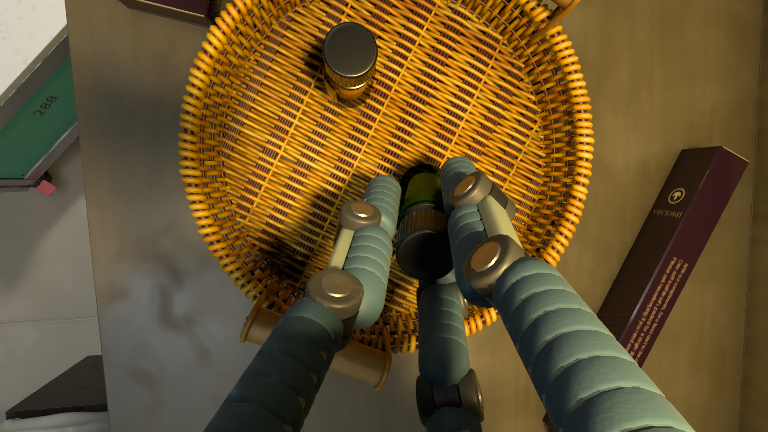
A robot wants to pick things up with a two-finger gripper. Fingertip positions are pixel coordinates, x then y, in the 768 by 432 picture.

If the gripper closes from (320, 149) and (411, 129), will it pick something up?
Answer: No

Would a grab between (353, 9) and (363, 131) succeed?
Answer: Yes

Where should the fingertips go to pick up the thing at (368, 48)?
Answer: [[303, 69], [395, 76]]

